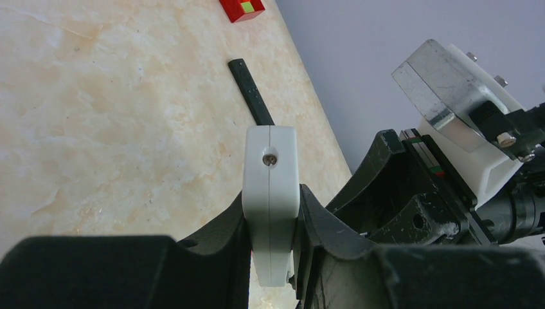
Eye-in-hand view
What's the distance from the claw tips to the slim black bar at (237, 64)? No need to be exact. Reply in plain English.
That's about 382 mm.
